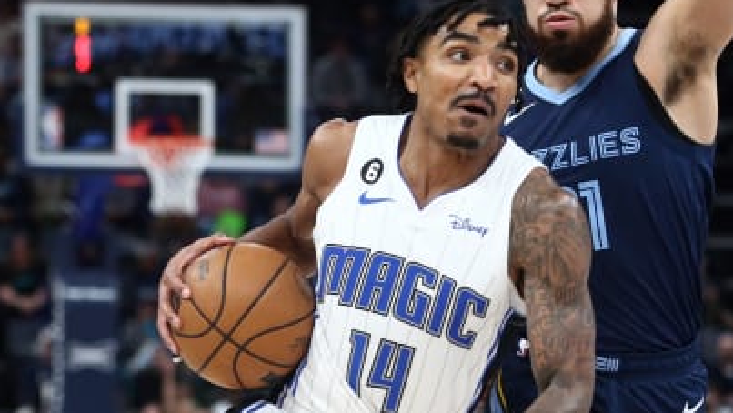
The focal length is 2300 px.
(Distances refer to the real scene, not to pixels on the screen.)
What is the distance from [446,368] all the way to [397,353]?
13 cm

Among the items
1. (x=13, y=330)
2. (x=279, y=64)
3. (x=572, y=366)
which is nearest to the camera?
(x=572, y=366)

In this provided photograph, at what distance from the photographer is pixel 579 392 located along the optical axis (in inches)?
210

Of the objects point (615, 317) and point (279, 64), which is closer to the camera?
point (615, 317)

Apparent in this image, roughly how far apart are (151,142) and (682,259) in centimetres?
870

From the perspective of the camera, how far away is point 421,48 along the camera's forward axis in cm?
566

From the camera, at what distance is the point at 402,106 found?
599 centimetres

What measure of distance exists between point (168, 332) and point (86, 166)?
28.5 ft

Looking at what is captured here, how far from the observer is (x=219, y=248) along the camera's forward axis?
231 inches

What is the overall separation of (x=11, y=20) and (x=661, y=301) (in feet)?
49.3

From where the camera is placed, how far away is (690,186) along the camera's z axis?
6.03 meters

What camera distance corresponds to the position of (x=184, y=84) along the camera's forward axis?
14.6 m

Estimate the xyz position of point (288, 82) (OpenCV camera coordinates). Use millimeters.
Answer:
(-500, -791, 14721)

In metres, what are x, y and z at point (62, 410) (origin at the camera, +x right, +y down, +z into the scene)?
(-1.91, 1.28, 14.56)

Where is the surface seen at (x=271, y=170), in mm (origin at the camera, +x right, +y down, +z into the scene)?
(-593, -228, 14463)

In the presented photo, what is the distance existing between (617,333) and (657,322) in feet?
0.38

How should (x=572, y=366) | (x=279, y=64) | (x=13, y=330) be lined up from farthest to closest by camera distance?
(x=13, y=330) > (x=279, y=64) > (x=572, y=366)

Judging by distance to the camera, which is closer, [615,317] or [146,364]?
[615,317]

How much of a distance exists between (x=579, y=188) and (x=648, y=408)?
0.61 m

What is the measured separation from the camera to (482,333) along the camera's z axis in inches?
220

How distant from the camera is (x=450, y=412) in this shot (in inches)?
220

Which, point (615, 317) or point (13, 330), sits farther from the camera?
point (13, 330)

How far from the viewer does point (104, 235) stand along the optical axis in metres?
15.1
